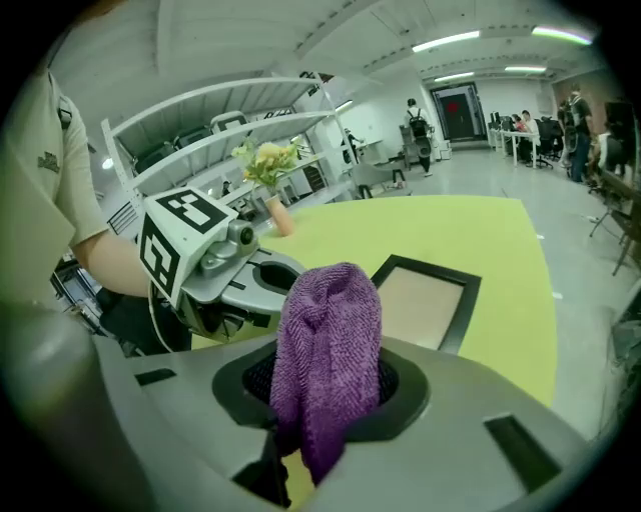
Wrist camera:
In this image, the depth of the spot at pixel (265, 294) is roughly 11.5 cm.
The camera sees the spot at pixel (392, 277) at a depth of 18.0 cm.
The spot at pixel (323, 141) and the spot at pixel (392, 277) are 220.5 cm apart.
